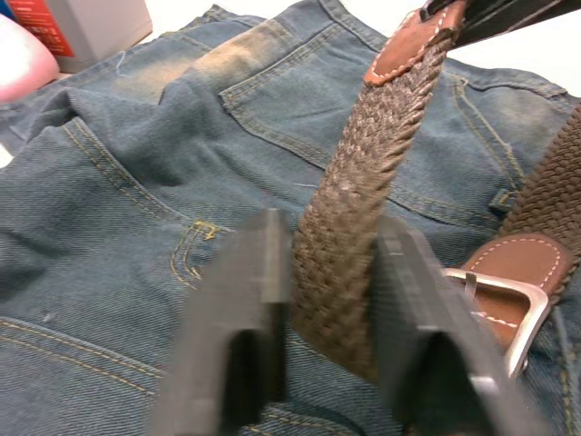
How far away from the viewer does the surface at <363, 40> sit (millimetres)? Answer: I'd estimate 325 mm.
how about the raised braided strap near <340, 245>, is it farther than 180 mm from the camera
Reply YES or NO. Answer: NO.
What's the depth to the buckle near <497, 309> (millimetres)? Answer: The buckle near <497, 309> sits about 119 mm away.
